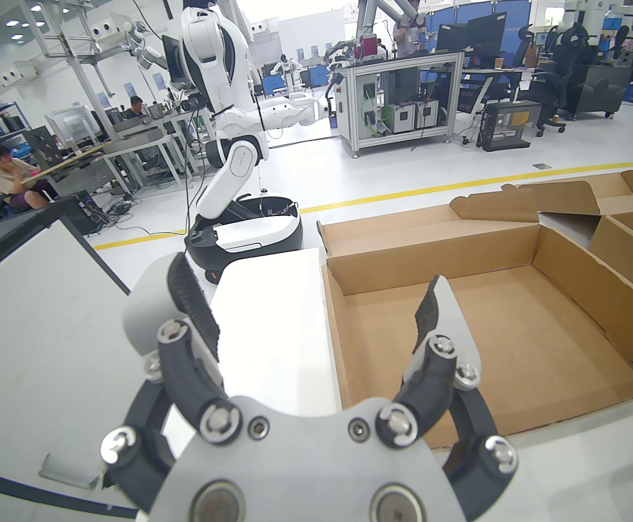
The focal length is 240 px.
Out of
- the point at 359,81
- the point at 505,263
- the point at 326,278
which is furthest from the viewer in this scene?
the point at 359,81

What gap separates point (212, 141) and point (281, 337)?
1.244 meters

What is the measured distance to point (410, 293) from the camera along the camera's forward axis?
0.344 m

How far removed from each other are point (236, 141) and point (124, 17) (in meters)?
3.474

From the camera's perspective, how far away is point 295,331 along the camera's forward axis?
13.45 inches

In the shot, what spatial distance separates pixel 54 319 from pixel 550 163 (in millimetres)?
3324

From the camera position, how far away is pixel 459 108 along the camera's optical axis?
282.2 centimetres

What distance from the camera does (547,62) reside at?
2.416 meters

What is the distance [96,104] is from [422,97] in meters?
4.375

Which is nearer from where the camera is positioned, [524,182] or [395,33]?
[524,182]

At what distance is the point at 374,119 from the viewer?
276.5cm

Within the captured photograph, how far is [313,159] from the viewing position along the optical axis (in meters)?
3.006

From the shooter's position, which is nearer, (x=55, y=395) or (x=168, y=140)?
(x=55, y=395)

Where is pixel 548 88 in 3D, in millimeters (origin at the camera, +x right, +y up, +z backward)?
(2854, 2080, -2475)

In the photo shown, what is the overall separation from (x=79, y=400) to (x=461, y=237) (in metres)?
0.669

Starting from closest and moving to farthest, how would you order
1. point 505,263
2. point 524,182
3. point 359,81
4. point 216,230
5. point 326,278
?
point 326,278 < point 505,263 < point 216,230 < point 524,182 < point 359,81

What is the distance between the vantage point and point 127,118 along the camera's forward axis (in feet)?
10.613

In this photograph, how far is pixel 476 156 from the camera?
2355 millimetres

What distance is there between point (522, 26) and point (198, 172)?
4.364 m

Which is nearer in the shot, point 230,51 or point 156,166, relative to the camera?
point 230,51

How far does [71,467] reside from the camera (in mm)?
330

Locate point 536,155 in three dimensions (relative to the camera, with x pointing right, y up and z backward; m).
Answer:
(2.263, 1.072, -2.181)

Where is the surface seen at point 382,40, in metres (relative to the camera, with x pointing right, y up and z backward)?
(0.901, 2.724, -2.726)
